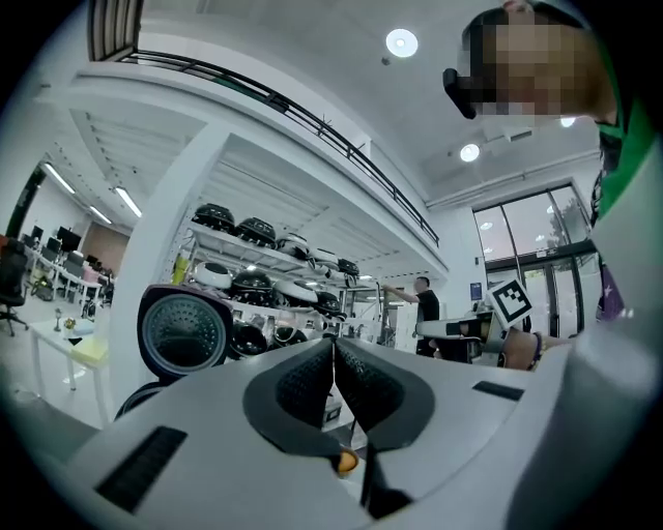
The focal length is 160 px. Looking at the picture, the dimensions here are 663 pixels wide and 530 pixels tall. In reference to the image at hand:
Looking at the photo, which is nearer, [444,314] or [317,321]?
[317,321]

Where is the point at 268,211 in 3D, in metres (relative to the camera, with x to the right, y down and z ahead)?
(-1.063, -0.885, 2.479)

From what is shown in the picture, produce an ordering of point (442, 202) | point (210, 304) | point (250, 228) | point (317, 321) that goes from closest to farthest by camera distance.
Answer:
1. point (210, 304)
2. point (250, 228)
3. point (317, 321)
4. point (442, 202)

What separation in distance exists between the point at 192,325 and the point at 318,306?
1.11 m

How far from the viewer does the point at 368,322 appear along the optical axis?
1720mm

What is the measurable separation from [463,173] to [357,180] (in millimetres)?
5152

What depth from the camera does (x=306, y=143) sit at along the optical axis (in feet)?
4.23

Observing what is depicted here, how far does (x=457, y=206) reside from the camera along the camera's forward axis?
14.068 feet

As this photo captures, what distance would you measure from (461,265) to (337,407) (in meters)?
4.66

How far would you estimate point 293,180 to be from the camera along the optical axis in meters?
1.46

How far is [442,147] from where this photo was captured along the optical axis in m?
3.36

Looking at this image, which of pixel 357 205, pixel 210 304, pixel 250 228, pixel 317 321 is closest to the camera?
pixel 210 304

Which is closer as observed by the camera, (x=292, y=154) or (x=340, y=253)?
(x=292, y=154)

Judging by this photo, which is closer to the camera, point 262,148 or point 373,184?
point 262,148

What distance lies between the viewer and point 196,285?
2.650 ft

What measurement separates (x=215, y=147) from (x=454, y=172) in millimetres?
6295

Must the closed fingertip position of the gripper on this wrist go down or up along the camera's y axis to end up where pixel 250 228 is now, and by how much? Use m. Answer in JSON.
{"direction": "up", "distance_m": 0.303}

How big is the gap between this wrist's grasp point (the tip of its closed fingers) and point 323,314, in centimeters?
129.6

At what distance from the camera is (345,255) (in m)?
3.98

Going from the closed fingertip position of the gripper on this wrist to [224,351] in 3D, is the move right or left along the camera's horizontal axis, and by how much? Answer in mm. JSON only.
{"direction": "left", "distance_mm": 322}

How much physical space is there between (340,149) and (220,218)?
214.7 centimetres

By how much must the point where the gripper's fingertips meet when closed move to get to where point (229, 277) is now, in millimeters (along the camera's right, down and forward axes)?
(-749, 50, 908)

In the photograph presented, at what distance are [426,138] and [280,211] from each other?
4.44 metres

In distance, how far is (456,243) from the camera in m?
4.05

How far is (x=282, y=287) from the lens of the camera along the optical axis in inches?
49.24

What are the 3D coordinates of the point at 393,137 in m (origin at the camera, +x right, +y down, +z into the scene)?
(1.634, -3.374, 3.333)

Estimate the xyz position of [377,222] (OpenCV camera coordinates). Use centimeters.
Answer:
(60.6, -55.1, 198.2)
